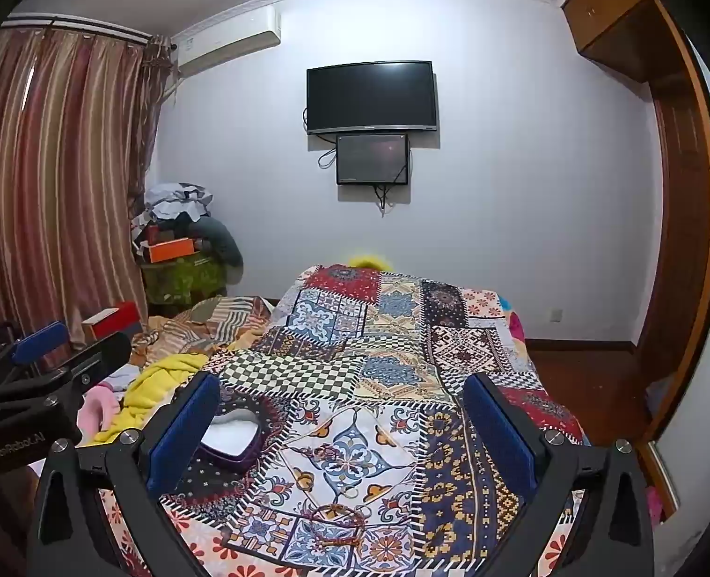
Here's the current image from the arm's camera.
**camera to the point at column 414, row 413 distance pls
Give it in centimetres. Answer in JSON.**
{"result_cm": 40.0}

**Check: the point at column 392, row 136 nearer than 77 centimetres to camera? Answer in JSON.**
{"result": false}

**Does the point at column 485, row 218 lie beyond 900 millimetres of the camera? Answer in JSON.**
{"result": true}

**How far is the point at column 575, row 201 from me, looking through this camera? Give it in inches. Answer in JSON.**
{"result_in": 51.5}

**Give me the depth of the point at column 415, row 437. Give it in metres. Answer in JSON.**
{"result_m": 0.365}

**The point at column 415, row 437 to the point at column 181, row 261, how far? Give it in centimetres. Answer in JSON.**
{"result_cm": 160.6}

